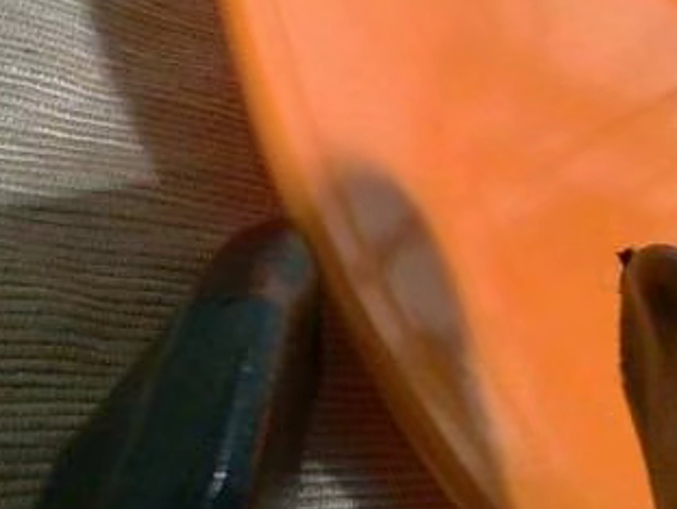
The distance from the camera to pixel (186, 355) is 7 cm.
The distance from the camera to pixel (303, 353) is 9 cm.
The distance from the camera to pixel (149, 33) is 12 cm.
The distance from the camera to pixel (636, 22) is 21 cm.
